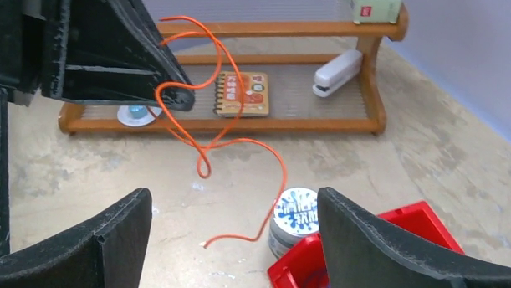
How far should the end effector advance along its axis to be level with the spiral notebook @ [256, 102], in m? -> Around 0.339 meters to go.
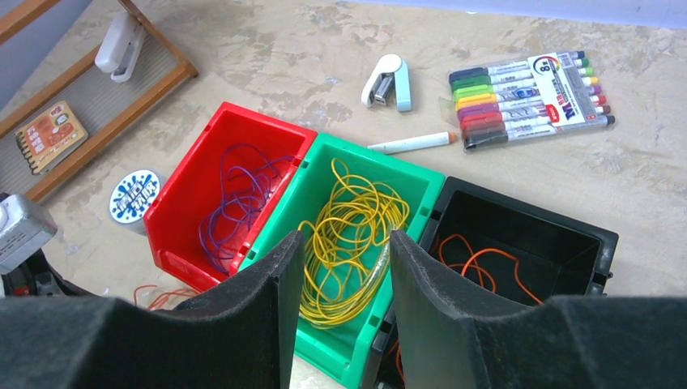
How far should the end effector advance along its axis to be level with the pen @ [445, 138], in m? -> Around 0.197 meters to go.
